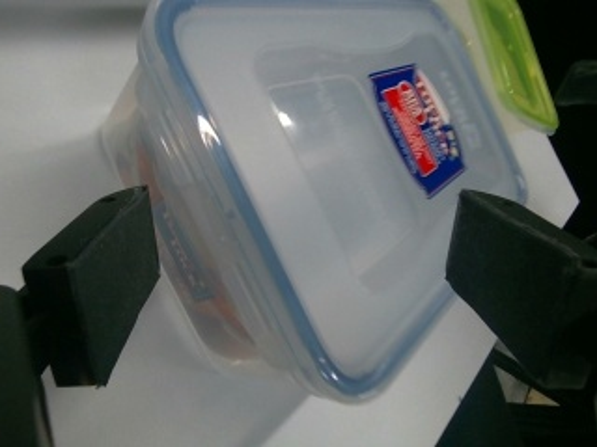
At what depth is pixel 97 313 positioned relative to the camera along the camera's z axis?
7.4 cm

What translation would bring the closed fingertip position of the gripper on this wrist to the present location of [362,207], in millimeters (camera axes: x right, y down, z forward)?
(21, 0, 18)

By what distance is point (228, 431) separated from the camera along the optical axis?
5.89 inches

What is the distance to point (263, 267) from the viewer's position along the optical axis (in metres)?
0.10

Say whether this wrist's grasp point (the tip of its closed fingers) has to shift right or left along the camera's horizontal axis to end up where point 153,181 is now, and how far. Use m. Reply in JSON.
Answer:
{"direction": "left", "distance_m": 0.044}

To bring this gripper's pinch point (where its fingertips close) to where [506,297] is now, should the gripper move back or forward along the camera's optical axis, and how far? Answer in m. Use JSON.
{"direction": "back", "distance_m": 0.020}

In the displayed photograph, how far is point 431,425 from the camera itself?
0.752 feet

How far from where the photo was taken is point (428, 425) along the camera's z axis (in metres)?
0.23

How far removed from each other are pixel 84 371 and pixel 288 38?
0.11m

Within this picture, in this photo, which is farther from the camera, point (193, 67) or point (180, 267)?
point (180, 267)

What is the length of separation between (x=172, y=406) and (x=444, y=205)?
0.408 feet

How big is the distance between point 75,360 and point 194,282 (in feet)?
0.20

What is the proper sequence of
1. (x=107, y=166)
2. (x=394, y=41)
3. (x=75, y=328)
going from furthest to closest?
(x=394, y=41) → (x=107, y=166) → (x=75, y=328)

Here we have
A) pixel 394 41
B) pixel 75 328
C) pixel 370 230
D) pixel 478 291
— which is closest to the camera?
pixel 75 328

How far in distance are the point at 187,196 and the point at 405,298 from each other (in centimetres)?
7.4

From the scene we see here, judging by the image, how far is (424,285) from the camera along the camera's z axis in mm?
137

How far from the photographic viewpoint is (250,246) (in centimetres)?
10.0

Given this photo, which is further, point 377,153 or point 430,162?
point 430,162

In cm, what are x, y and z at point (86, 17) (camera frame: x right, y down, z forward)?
(-8.6, -8.3, 15.8)

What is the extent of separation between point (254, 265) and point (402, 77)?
0.11 m

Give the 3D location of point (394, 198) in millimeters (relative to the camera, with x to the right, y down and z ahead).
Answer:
(32, -8, 138)

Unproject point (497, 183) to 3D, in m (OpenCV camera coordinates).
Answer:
(0.096, -0.019, 0.201)

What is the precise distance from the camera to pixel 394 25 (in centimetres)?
17.5

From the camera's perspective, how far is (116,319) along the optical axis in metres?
0.08

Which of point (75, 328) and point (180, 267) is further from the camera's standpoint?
point (180, 267)

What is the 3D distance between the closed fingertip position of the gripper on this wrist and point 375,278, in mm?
35

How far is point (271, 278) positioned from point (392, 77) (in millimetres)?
102
